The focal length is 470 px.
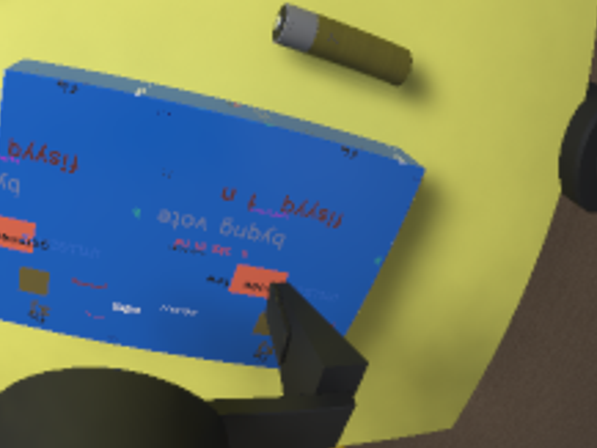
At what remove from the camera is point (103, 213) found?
210 millimetres

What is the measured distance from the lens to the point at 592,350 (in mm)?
2016

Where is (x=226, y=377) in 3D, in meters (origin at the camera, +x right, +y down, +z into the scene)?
(-0.048, 0.112, 0.329)

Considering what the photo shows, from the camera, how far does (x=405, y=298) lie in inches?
13.06

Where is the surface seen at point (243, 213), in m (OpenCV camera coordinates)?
(-0.027, -0.005, 0.229)

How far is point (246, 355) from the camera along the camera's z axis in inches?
10.87

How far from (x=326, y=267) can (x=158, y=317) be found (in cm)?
9.6

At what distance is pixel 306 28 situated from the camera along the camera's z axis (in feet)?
0.679

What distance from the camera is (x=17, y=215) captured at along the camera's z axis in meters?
0.199

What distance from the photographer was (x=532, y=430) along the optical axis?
7.337ft

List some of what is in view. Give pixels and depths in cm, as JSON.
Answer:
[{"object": "battery", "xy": [342, 45], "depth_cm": 21.5}, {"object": "box", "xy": [180, 213], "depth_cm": 22.0}]

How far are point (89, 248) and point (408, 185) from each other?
6.60 inches

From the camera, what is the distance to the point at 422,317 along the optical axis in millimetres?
346

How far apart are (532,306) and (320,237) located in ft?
5.645
